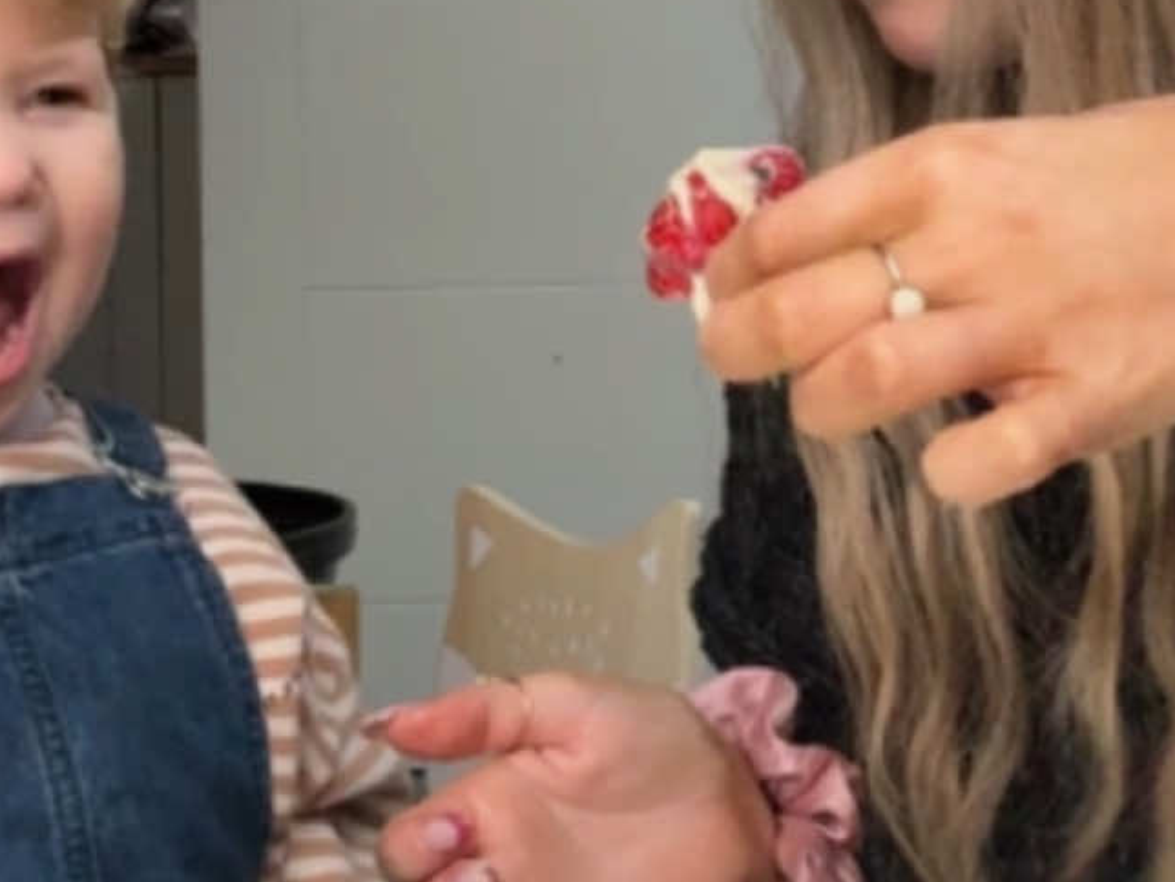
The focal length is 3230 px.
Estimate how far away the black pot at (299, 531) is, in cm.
181.5
